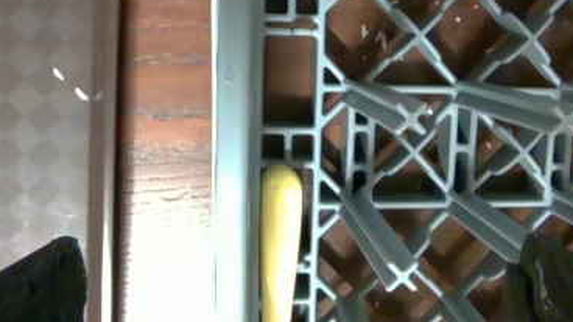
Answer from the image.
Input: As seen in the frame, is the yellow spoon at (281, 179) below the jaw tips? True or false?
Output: False
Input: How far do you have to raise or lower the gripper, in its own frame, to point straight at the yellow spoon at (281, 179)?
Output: Down 5.5 centimeters
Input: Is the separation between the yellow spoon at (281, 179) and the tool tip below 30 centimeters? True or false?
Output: True
